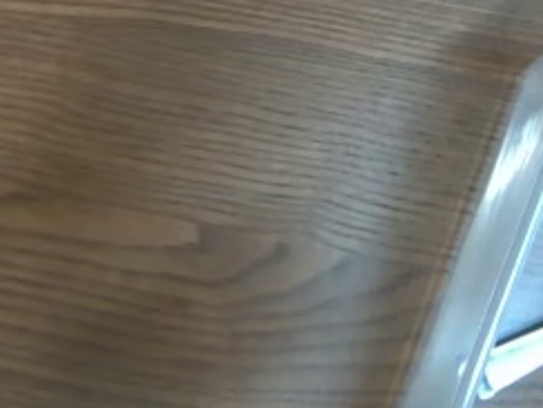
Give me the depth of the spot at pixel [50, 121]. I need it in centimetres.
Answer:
approx. 33.0 cm
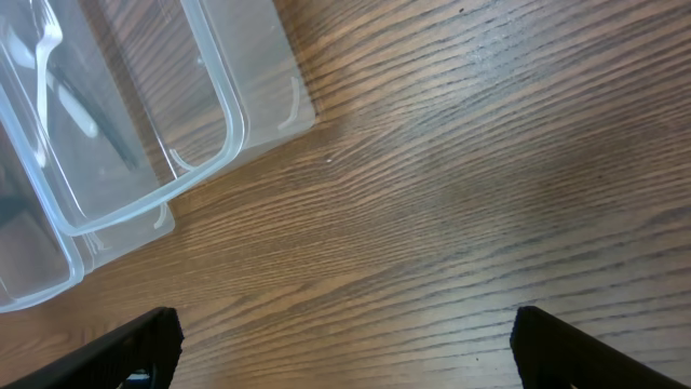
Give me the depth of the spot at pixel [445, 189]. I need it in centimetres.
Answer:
approx. 22.2 cm
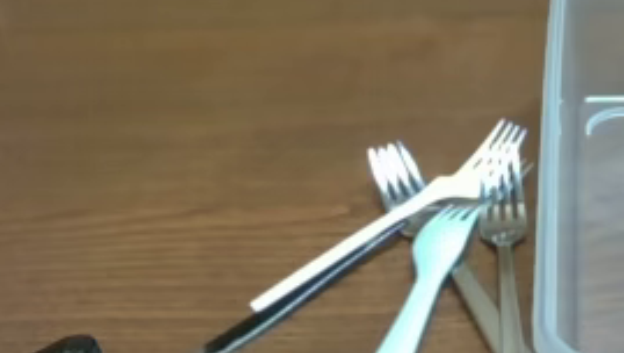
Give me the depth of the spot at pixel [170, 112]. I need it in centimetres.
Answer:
approx. 53.6 cm
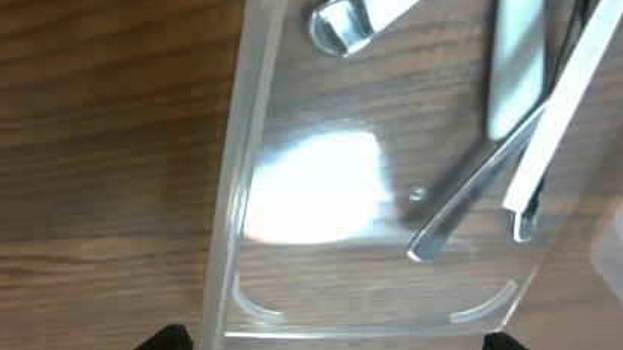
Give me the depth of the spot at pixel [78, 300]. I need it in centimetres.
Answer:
approx. 21.2 cm
